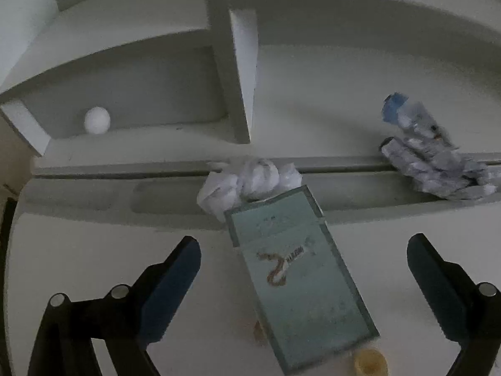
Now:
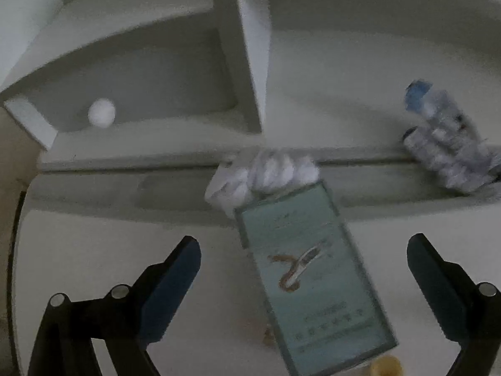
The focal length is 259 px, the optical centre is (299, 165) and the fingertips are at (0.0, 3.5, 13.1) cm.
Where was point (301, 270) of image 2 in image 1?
[287, 267]
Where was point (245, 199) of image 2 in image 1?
[234, 203]
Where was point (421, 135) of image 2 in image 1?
[397, 144]
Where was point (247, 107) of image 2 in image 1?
[236, 118]
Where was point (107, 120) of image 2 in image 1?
[102, 128]
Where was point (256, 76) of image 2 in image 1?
[245, 90]
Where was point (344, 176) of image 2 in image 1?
[325, 182]
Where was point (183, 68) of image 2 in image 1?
[177, 80]
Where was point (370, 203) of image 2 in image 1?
[350, 207]
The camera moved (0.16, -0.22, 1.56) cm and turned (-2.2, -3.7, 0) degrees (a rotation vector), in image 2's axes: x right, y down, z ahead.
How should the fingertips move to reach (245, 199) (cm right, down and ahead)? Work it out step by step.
In image 1: (234, 203)
Lens distortion: small
Corrected for the turn = (234, 203) rotated by (2.2, 3.7, 0) degrees = (252, 192)
Disparity in x = 252 - 245 = 7 px, too small to triangulate
Estimated depth ≈ 16.7 cm
Right of the camera = (x - centre x) × depth / focal length = (245 - 299) × 16.7 / 259 = -3.5 cm
Down from the camera = (y - centre y) × depth / focal length = (199 - 165) × 16.7 / 259 = 2.2 cm
From the fingertips = (right, down, depth) - fingertips = (-3.5, 2.2, 16.7) - (0.0, 3.5, 13.1) = (-3.5, -1.3, 3.6) cm
Would the fingertips close on that exact spot? no
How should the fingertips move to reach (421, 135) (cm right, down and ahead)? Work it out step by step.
In image 1: (397, 144)
Lens distortion: too large to triangulate
Estimated depth ≈ 18.3 cm
Right of the camera ≈ 9.4 cm
Down from the camera ≈ -2.3 cm
From the fingertips = (right, down, depth) - fingertips = (9.4, -2.3, 18.3) - (0.0, 3.5, 13.1) = (9.4, -5.8, 5.2) cm
Would the fingertips close on that exact spot? no
